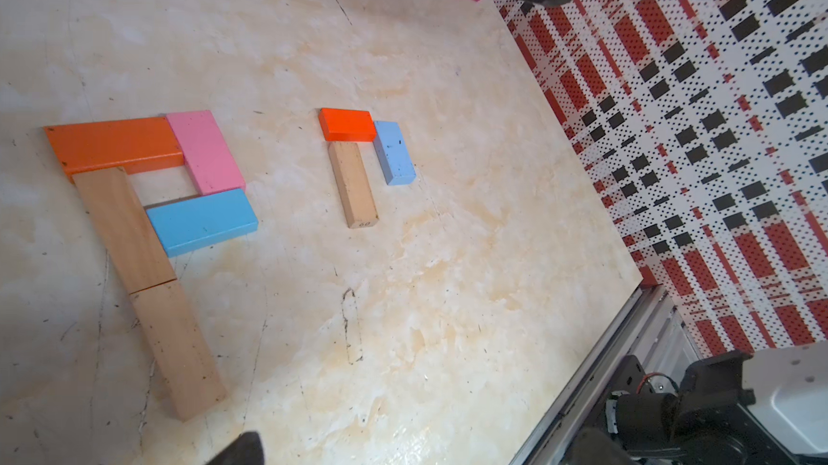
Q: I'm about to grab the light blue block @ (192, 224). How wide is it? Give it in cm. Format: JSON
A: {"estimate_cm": 3.1}
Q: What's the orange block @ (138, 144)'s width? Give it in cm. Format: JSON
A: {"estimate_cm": 3.0}
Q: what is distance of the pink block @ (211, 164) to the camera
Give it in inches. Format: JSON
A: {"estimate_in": 8.9}
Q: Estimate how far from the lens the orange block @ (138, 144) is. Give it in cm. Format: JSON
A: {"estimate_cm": 20.7}
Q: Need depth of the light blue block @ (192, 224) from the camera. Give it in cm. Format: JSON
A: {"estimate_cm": 21.0}
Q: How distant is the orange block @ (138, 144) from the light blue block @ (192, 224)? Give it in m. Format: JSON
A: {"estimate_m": 0.058}
